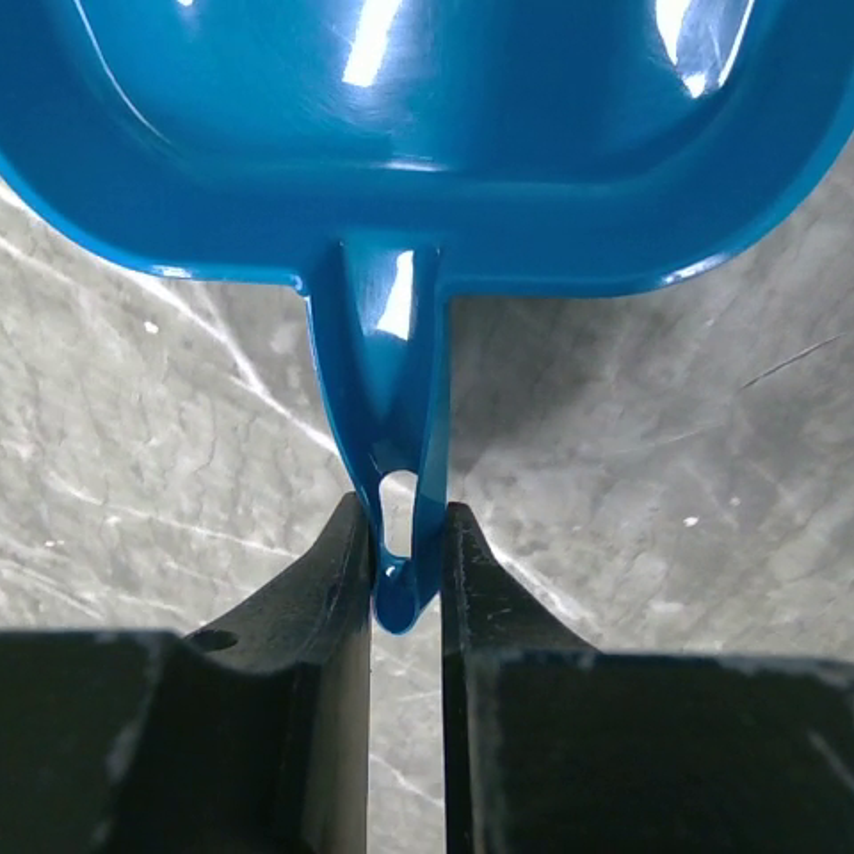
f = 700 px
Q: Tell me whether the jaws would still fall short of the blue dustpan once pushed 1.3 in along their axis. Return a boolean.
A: False
